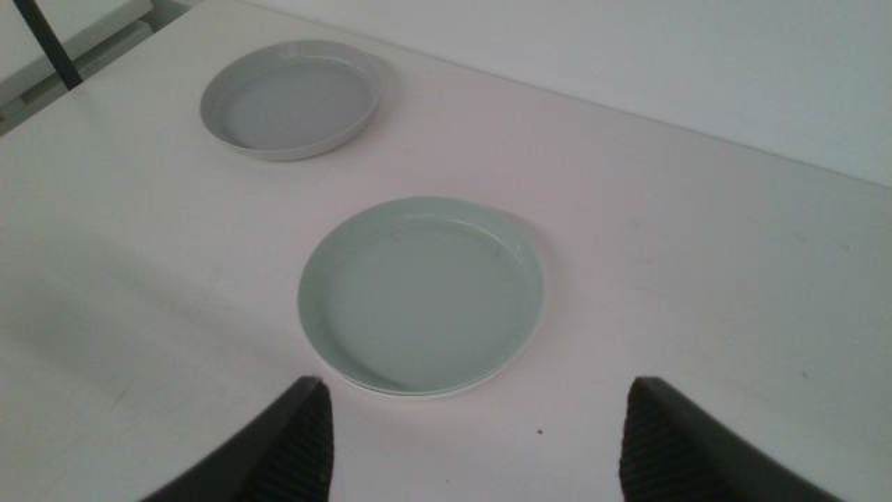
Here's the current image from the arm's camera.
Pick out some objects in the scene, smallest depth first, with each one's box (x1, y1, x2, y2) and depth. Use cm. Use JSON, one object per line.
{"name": "light green plate", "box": [298, 198, 544, 396], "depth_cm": 50.2}
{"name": "gray plate", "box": [201, 40, 382, 160], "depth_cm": 67.5}

